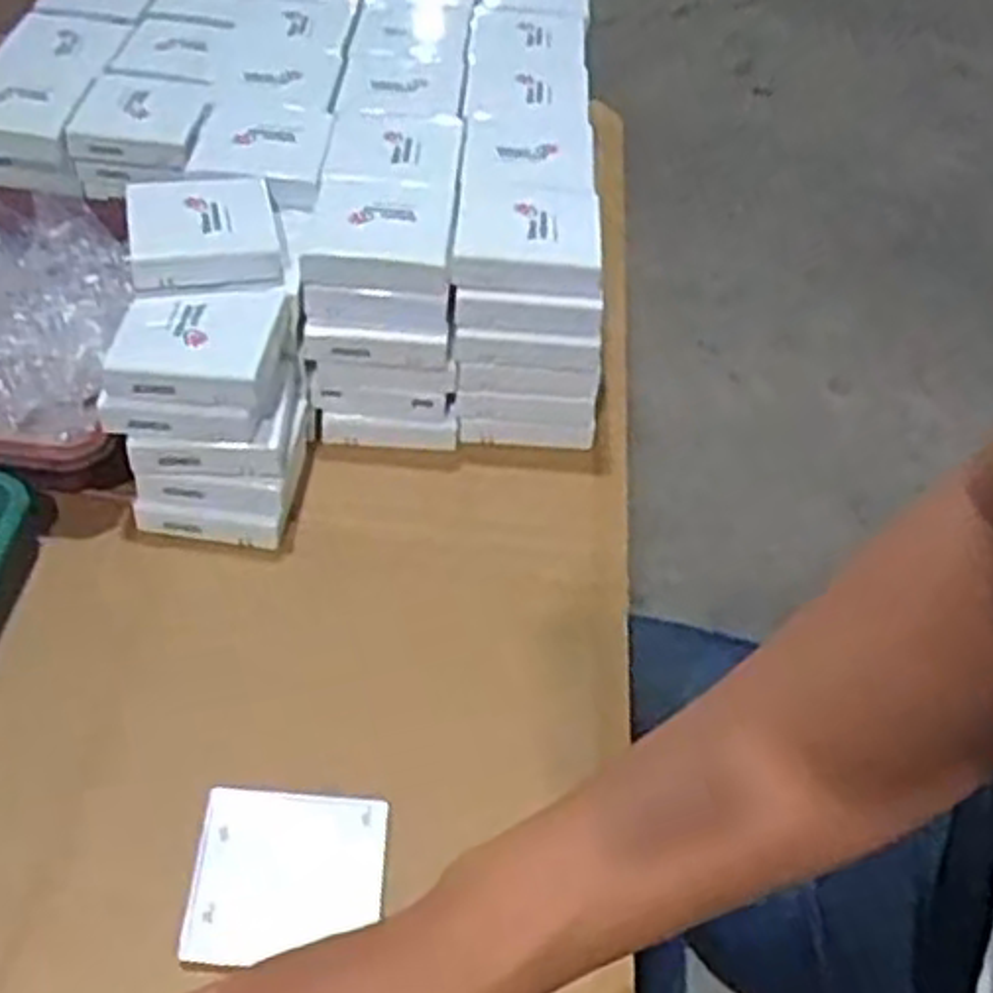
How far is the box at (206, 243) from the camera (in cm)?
68.1
